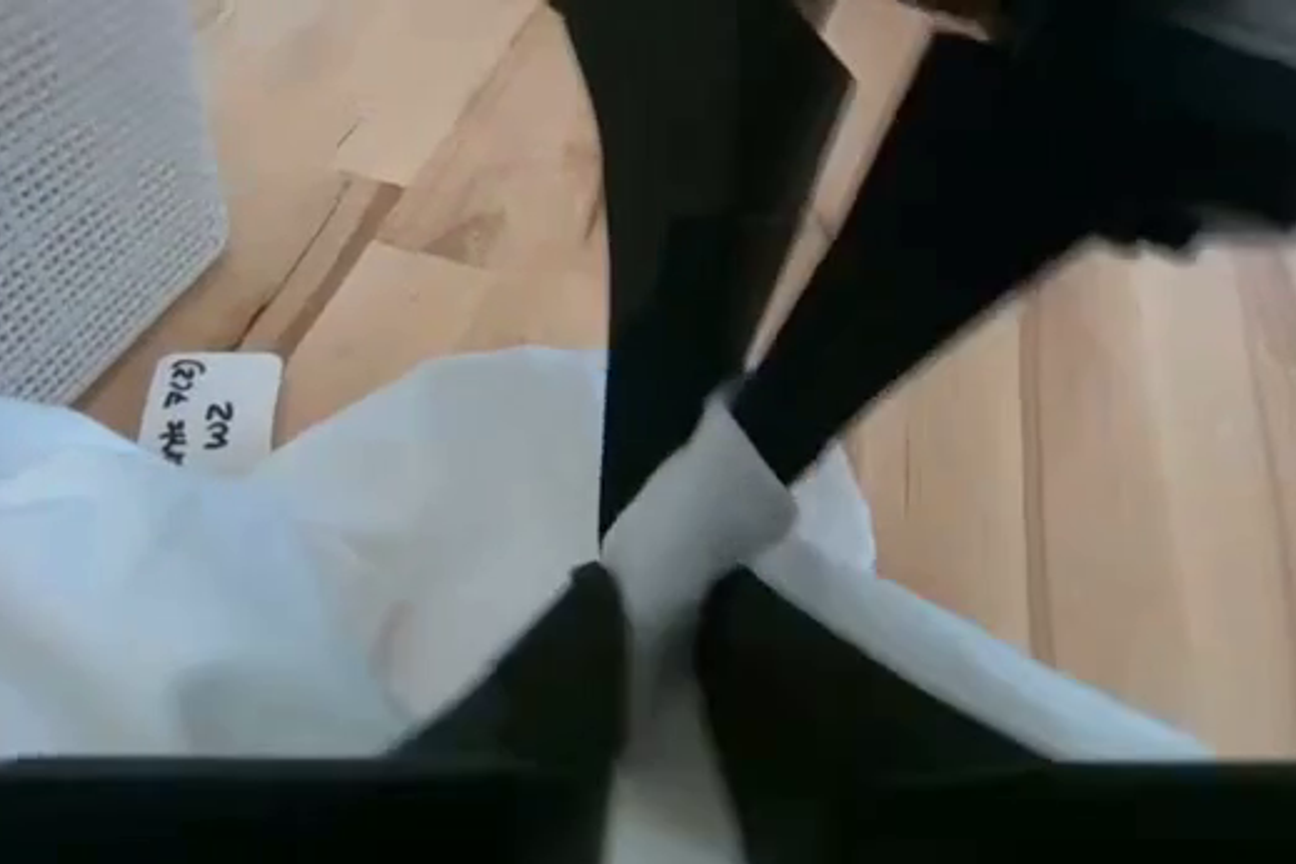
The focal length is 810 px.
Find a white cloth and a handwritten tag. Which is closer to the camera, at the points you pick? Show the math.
White cloth: pixel (652, 563), depth ≈ 9.5 cm
Handwritten tag: pixel (216, 413), depth ≈ 23.0 cm
Compare the depths: 9.5 < 23.0
Closer: white cloth
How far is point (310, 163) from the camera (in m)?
0.297
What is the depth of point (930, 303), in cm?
6.9
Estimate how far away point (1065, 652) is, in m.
0.211
